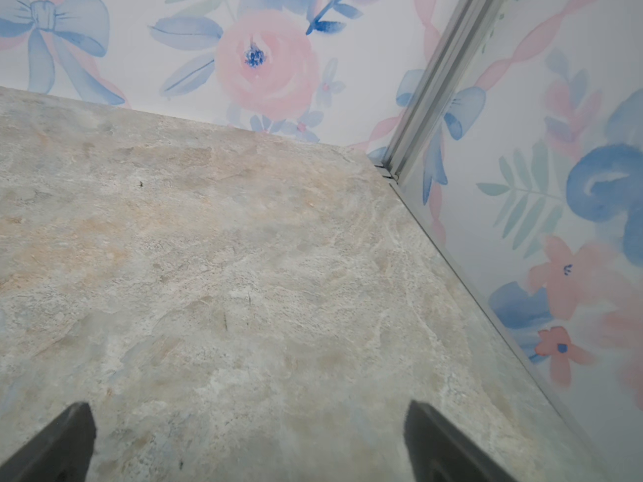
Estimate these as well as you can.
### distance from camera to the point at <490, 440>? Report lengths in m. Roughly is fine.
0.24m

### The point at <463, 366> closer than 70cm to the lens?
yes

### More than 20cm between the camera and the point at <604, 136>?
yes

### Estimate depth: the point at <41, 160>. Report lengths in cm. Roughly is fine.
26cm

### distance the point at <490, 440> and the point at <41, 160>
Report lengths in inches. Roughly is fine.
16in

